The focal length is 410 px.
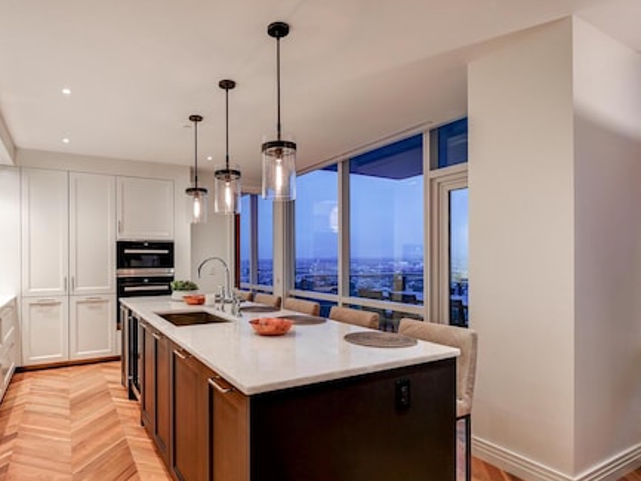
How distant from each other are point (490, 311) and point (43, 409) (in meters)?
3.70

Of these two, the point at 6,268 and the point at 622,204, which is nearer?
the point at 622,204

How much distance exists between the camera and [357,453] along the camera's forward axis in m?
1.59

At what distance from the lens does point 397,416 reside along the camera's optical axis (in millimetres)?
1722

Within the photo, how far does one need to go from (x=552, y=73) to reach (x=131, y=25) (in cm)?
241

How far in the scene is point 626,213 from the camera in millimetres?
2876

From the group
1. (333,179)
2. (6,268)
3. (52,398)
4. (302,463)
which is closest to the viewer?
(302,463)

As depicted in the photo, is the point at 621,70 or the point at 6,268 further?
the point at 6,268

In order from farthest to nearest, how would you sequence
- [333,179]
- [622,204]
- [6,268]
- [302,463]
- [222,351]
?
[333,179]
[6,268]
[622,204]
[222,351]
[302,463]

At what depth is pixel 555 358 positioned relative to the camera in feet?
8.30

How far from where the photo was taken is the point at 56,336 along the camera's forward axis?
4.55 m

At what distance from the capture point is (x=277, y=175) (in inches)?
94.3

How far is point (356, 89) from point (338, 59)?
55cm

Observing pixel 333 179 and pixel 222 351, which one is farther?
pixel 333 179

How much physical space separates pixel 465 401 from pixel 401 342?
450 millimetres

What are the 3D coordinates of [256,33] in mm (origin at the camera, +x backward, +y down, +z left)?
(-2398, -1203, 385)

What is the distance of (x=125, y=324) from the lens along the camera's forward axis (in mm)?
3760

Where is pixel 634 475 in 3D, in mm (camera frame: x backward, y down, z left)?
(-2778, 1448, -1886)

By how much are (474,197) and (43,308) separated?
187 inches

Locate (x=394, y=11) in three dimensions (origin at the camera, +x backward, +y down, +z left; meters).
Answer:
(-2.28, -1.20, -0.37)

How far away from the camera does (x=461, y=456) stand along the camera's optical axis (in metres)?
2.87

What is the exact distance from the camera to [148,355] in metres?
2.69

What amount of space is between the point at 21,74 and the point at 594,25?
3652mm
